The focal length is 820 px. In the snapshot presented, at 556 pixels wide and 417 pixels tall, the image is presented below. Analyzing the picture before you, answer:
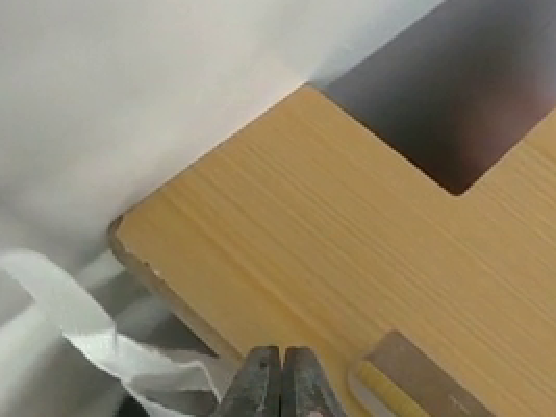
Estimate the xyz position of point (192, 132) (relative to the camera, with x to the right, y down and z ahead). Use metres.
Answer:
(-0.017, -0.015, 0.163)

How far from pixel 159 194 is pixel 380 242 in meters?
0.046

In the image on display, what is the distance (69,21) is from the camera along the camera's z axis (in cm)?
11.4

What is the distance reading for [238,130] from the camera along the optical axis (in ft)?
0.582

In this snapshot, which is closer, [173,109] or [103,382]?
[173,109]

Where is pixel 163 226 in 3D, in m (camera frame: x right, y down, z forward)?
(-0.023, 0.004, 0.161)

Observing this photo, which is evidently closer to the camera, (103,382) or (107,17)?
(107,17)

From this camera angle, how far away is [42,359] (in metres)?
0.179

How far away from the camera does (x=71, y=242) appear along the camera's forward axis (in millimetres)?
155

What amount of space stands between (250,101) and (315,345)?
5.4 cm

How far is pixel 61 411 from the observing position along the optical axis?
209 mm

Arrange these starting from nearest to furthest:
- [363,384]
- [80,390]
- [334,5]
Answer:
[363,384], [334,5], [80,390]

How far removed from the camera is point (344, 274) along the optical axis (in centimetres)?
16.1

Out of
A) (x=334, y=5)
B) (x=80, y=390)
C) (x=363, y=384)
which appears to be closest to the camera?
(x=363, y=384)

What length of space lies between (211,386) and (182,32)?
2.68 inches

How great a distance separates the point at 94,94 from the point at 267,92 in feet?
0.181

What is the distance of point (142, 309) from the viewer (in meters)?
0.193

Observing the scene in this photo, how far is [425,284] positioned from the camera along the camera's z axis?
0.162m

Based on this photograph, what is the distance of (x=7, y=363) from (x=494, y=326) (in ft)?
0.326

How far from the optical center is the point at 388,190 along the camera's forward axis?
0.571 ft

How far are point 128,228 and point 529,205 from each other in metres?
0.086

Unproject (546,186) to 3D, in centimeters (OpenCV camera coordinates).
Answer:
(6.0, -0.5, 18.1)

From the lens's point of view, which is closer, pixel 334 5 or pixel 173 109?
pixel 173 109
